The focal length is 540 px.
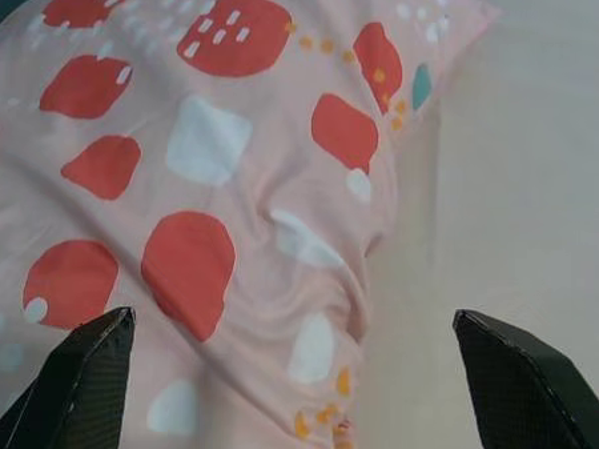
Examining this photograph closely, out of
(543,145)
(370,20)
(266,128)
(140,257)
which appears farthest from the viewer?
(543,145)

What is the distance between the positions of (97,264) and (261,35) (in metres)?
0.185

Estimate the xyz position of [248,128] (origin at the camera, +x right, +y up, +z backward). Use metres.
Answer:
(-0.029, 0.054, -0.308)

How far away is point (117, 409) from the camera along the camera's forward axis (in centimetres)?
9.7

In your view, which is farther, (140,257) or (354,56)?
(354,56)

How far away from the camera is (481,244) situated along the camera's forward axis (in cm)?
41.6

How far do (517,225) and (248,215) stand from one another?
0.790 ft

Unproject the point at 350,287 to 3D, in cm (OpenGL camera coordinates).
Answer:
(2.7, -3.3, -29.1)

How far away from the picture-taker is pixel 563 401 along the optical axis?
0.257 ft

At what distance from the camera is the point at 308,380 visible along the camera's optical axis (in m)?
0.264

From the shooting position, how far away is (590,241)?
0.426 metres

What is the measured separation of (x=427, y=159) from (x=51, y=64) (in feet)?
0.957

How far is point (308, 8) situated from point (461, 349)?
0.313 meters

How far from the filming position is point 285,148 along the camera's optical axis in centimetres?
30.7

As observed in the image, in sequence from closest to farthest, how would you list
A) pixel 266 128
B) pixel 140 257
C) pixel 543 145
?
pixel 140 257 → pixel 266 128 → pixel 543 145

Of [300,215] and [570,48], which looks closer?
[300,215]

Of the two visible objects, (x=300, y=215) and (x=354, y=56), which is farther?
(x=354, y=56)

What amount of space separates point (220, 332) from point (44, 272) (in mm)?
90

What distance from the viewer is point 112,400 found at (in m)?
0.093

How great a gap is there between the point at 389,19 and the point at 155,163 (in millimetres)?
207

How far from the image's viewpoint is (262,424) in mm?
249

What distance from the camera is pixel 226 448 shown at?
0.783 ft

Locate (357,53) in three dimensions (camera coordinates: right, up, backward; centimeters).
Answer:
(3.7, 11.1, -36.6)
